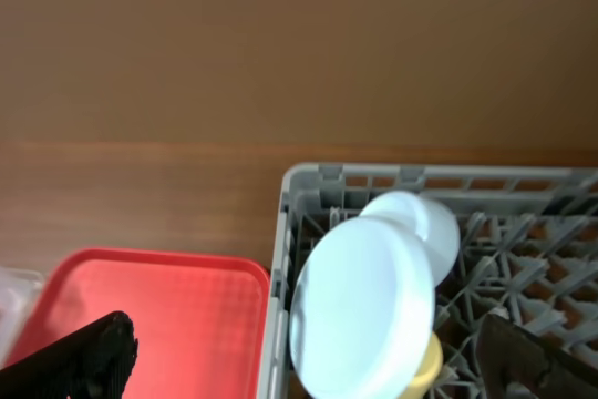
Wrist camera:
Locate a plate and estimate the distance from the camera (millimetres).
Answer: (362, 299), 302 mm
